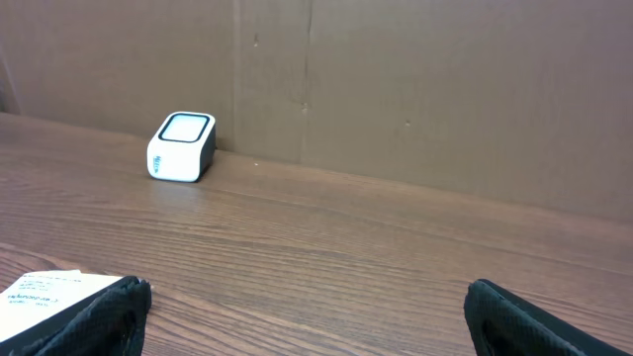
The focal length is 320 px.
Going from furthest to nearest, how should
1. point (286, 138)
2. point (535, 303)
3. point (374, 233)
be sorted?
point (286, 138)
point (374, 233)
point (535, 303)

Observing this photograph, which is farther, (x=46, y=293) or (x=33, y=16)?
(x=33, y=16)

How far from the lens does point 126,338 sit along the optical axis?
82 mm

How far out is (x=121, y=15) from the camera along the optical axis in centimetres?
63.9

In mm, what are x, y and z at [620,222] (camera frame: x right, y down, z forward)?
(544, 82, 564)

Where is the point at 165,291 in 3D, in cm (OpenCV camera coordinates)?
(-15.3, 11.9, 33.0)

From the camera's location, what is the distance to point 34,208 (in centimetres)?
44.1

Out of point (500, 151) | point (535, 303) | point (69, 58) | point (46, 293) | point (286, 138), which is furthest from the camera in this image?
point (69, 58)

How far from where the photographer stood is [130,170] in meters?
0.573

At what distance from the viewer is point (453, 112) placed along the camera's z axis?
56.1 cm

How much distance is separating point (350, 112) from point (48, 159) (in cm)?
56.1

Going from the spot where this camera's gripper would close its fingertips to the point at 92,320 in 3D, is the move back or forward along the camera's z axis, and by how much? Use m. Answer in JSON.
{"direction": "back", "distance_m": 0.026}

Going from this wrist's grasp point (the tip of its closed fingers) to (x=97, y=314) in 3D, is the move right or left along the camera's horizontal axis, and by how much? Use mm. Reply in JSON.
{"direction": "left", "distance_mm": 48}

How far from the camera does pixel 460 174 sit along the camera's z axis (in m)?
0.601

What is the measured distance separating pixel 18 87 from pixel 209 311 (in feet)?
2.790

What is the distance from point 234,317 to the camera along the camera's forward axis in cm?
30.9

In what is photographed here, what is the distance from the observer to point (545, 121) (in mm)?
533

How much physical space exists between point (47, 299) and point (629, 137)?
78.7 cm

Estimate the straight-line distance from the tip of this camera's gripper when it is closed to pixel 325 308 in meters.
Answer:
0.257

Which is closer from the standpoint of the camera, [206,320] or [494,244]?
[206,320]

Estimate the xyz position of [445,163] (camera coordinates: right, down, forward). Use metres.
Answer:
(0.247, -0.024, 0.599)

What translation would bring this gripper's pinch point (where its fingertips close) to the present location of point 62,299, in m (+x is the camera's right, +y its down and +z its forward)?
(-0.207, 0.066, 0.167)

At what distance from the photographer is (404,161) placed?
0.617 m

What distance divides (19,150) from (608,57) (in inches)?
40.15

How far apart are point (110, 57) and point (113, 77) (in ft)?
0.135

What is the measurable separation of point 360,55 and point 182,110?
0.391 m
